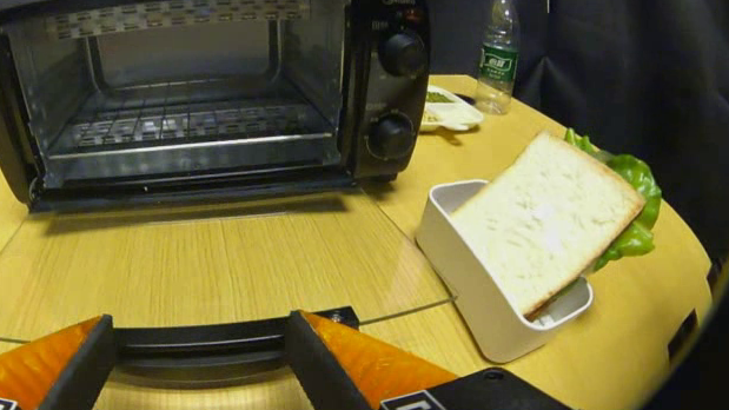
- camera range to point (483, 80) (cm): 51.3
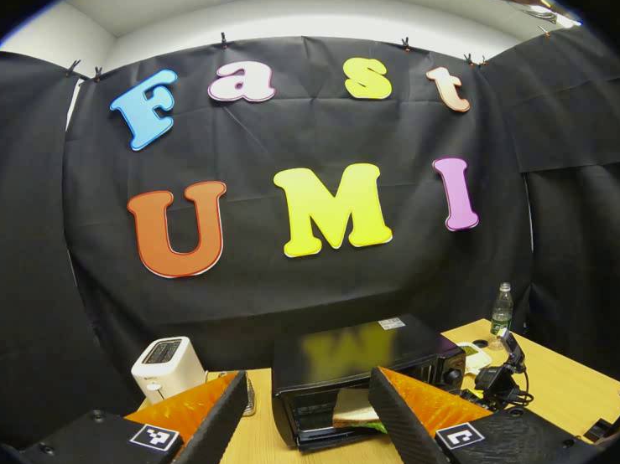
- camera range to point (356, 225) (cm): 74.6
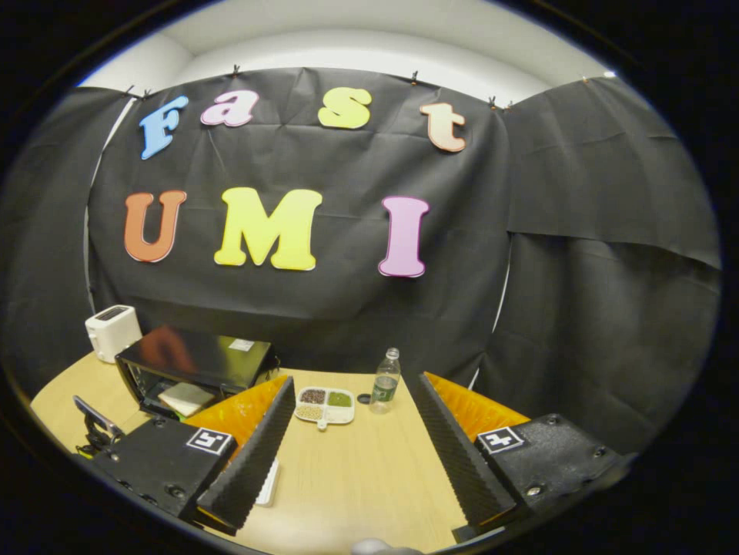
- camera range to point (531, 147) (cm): 69.8
